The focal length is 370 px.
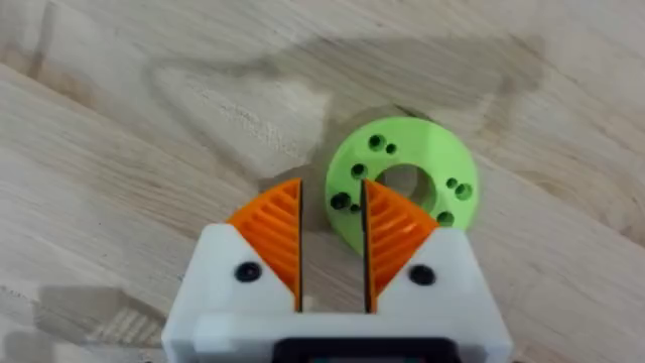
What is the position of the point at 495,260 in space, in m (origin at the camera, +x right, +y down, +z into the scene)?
(0.111, 0.055, 0.241)

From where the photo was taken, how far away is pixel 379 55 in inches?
8.46

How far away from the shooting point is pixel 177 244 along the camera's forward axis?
23.8 cm

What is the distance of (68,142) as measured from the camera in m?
0.224

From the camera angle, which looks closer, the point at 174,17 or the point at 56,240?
the point at 174,17

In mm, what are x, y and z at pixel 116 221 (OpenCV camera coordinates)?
(-134, 29, 235)

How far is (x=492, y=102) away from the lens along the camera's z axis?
22.1cm

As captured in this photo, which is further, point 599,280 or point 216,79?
point 599,280

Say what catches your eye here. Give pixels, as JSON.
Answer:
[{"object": "light-green ring-shaped disc", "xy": [403, 182]}]

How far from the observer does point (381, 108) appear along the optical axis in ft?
0.725

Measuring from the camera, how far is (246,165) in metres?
0.228

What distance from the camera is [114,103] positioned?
22.0 centimetres

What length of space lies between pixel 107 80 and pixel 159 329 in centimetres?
16.5

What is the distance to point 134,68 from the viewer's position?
216mm

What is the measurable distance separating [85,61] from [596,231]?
33.2cm

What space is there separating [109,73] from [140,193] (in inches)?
2.90

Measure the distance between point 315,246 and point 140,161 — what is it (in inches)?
4.77
